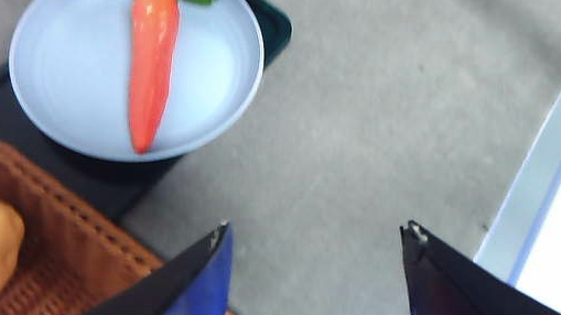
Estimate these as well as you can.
fingers to the wicker basket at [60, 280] forward along the gripper's axis	17.8 cm.
planar TCP move to the wicker basket	Left by 18.0 cm; down by 14.3 cm.
